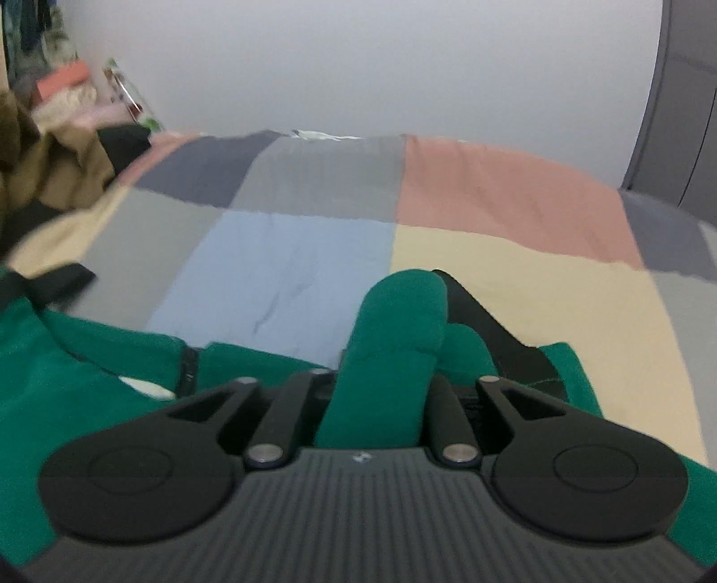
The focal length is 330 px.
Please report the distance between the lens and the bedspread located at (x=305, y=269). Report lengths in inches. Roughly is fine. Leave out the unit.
9
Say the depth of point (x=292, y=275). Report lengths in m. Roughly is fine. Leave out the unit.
0.22
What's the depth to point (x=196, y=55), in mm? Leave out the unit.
1075
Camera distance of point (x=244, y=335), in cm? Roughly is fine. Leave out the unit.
19
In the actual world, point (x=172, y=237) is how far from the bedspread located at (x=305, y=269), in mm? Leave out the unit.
134
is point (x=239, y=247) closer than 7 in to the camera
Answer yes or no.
no
